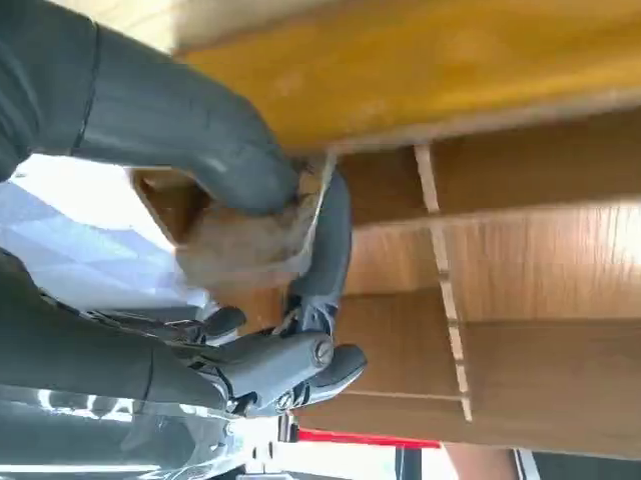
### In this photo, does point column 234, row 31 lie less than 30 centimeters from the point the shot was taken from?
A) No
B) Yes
B

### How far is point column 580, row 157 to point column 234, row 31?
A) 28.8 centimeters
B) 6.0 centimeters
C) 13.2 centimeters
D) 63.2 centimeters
C

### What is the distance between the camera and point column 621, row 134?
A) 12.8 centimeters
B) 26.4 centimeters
A

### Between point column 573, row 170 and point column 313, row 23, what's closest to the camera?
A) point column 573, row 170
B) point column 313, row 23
A

